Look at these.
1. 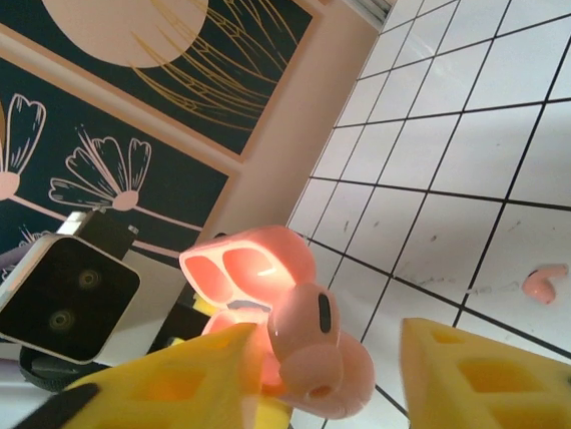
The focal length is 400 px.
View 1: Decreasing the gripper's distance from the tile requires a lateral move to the right.
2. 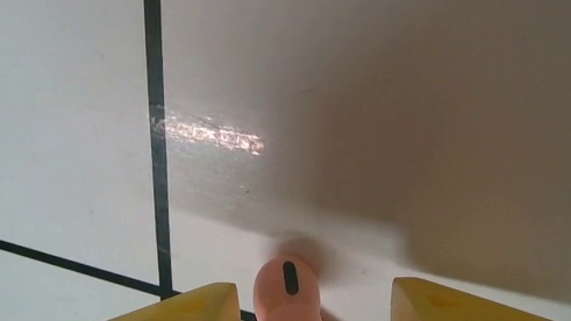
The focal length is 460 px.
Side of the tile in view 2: left.
